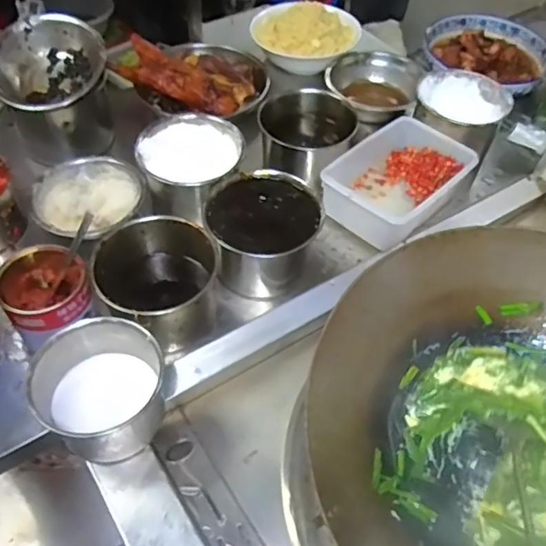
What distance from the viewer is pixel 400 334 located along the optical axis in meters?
0.621

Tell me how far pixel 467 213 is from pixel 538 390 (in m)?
0.328

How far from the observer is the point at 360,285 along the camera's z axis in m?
0.581

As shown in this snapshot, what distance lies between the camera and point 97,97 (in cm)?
85.5

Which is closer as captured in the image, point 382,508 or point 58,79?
point 382,508

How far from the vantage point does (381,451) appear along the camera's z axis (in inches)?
22.96

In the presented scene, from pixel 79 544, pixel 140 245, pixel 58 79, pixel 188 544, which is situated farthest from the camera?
pixel 79 544

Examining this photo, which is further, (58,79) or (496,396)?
(58,79)

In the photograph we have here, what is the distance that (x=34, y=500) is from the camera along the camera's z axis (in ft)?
3.729

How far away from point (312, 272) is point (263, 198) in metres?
0.129

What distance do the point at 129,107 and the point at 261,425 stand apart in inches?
25.80

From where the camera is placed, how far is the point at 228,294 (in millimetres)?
734

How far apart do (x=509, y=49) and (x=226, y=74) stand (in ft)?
1.778

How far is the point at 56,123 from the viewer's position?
32.26 inches

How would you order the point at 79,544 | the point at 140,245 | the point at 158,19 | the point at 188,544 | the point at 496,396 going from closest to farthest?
the point at 188,544 → the point at 496,396 → the point at 140,245 → the point at 79,544 → the point at 158,19

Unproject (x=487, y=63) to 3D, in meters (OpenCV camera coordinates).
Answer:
(0.402, -0.390, 1.026)

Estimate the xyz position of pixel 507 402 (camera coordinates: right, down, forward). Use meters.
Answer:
(0.264, 0.146, 0.599)

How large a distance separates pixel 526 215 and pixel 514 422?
442mm

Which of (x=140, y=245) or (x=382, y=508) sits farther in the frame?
(x=140, y=245)

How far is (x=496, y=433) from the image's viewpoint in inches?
25.94

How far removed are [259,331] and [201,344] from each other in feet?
0.254

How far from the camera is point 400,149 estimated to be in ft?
2.917

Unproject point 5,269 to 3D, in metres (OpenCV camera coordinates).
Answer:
(-0.307, -0.004, 0.611)
